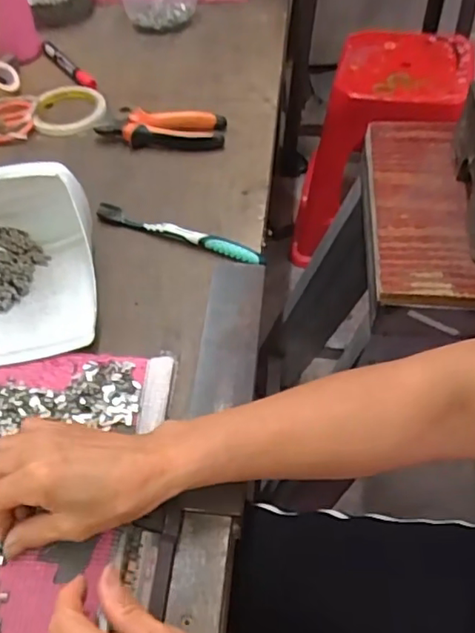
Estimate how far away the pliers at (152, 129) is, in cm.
67.6
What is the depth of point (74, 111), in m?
0.724
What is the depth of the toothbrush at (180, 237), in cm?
57.4
